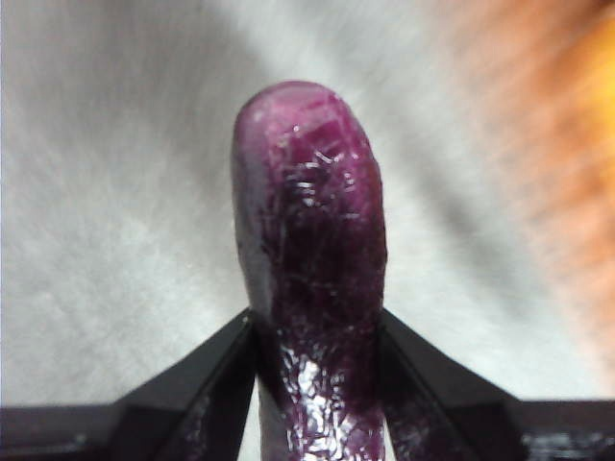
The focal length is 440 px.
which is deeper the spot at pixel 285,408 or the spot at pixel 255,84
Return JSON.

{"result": "spot at pixel 255,84"}

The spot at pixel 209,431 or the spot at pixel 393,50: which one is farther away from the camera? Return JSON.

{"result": "spot at pixel 393,50"}

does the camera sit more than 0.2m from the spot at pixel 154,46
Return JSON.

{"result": true}

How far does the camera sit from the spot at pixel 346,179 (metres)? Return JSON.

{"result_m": 0.097}

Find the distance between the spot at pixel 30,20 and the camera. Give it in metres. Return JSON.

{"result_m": 0.254}

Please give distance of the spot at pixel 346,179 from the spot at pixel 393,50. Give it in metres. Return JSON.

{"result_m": 0.220}

